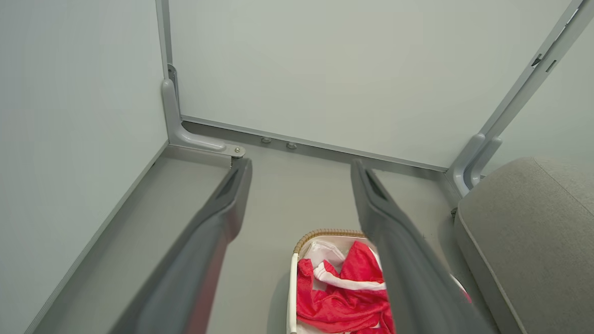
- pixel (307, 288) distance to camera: 41.7 cm.
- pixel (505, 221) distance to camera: 52.0 cm.
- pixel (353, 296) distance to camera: 45.1 cm.
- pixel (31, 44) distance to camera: 26.2 cm.
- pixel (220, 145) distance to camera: 72.6 cm.
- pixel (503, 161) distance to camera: 85.1 cm.
